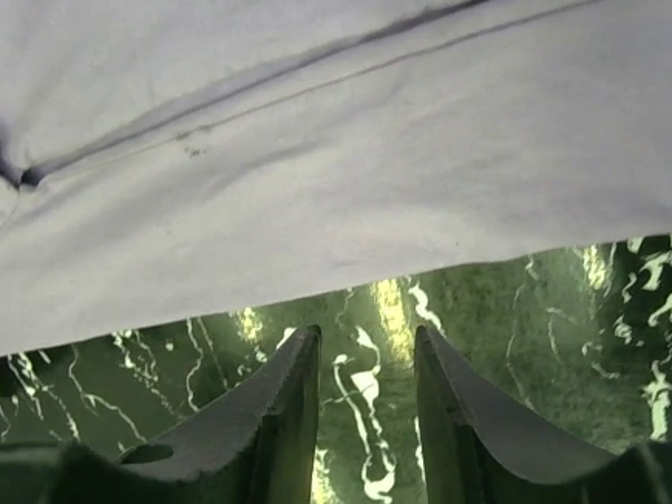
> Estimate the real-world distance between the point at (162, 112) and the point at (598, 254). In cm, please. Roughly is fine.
Around 21 centimetres.
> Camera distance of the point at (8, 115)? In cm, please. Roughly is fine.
About 33 centimetres.
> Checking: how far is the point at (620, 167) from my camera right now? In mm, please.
238 millimetres, roughly.
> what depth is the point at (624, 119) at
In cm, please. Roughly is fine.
Maybe 23 centimetres.
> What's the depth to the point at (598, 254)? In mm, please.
Roughly 256 millimetres from the viewpoint.
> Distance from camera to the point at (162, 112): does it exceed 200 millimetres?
yes
